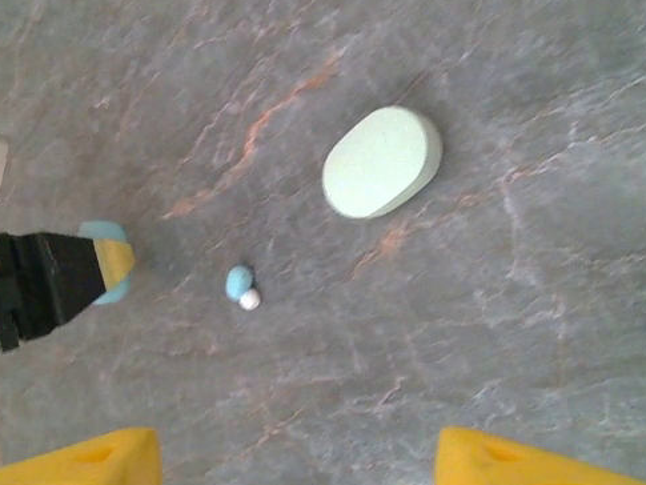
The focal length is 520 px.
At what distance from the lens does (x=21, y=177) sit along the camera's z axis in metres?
0.51

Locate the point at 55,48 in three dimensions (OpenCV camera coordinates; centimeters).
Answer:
(-23.7, -17.2, 45.1)

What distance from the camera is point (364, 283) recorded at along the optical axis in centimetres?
28.2

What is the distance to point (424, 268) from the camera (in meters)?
0.26

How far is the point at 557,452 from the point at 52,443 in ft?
1.58

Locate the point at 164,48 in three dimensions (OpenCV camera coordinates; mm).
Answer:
(-112, -137, 364)

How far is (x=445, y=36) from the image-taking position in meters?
0.25

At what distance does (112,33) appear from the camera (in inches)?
15.74

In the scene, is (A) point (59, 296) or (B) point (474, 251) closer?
(B) point (474, 251)

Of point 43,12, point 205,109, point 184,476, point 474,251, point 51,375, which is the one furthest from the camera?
point 51,375

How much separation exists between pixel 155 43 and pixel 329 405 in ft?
0.91

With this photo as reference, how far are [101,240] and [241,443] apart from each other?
0.16m

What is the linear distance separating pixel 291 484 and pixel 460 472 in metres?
0.27

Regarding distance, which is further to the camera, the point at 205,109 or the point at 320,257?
the point at 205,109

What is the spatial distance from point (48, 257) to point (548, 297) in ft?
0.90

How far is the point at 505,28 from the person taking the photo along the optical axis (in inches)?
9.14

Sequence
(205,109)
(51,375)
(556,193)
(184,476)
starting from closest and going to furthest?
(556,193)
(205,109)
(184,476)
(51,375)

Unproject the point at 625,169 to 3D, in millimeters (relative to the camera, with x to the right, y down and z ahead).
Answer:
(118, -28, 209)

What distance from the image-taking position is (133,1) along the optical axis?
38.1 cm

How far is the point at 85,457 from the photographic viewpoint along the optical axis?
76 mm

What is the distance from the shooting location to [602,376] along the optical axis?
0.714ft

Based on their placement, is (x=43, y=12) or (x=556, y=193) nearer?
(x=556, y=193)

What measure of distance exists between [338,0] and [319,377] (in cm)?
21.0
